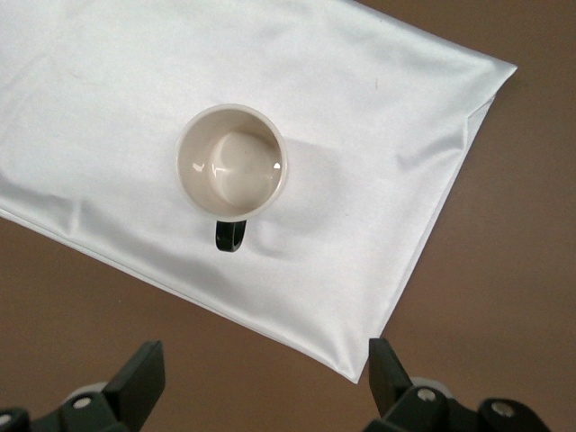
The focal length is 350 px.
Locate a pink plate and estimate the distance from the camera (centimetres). Not in frame
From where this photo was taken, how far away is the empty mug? 36.6 cm
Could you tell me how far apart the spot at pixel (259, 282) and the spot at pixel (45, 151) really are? 27.2 cm
